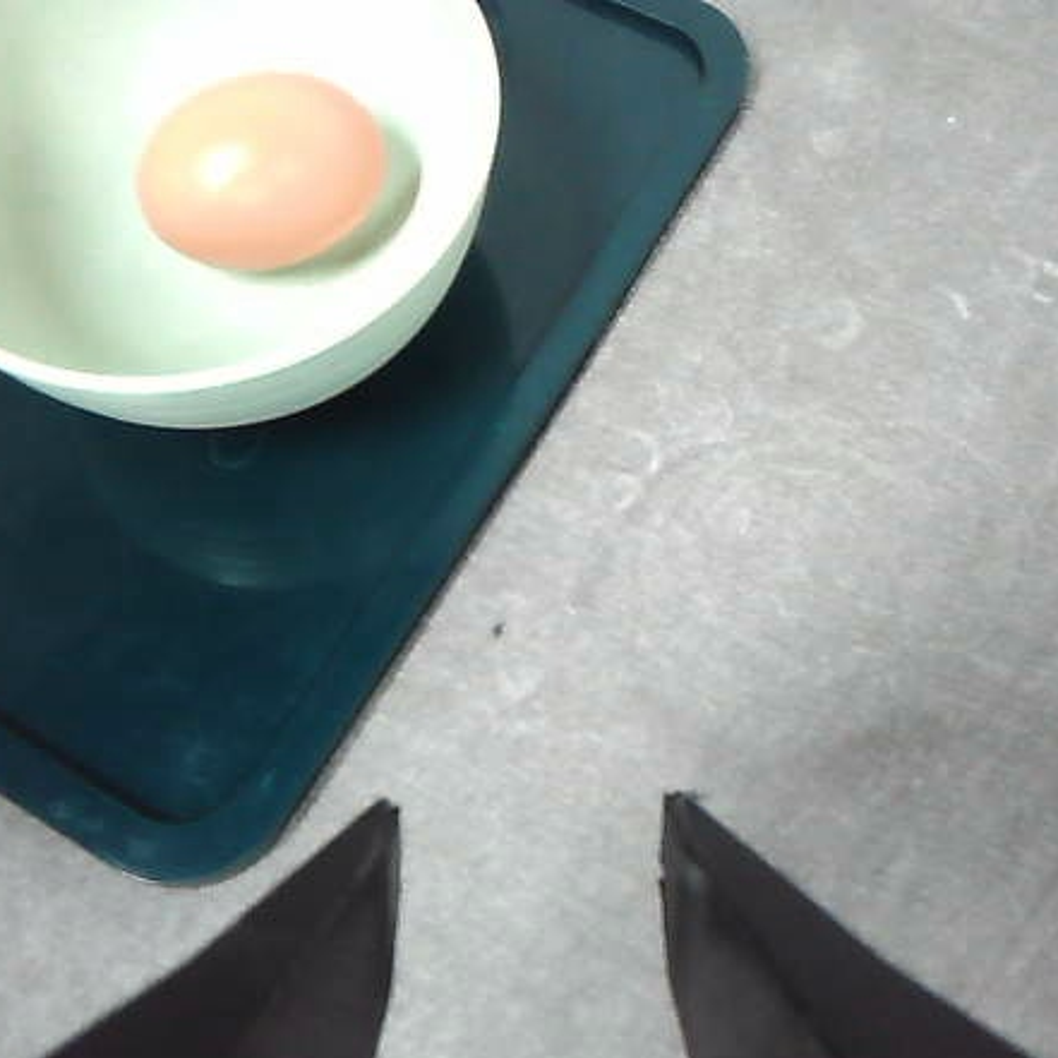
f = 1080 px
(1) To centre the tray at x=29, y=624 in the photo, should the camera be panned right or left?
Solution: left
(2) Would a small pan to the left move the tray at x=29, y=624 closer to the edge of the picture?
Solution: no
